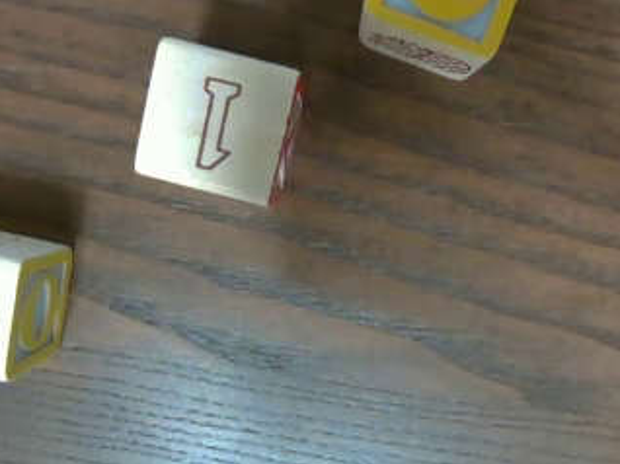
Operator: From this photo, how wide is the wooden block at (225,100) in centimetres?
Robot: 3.2
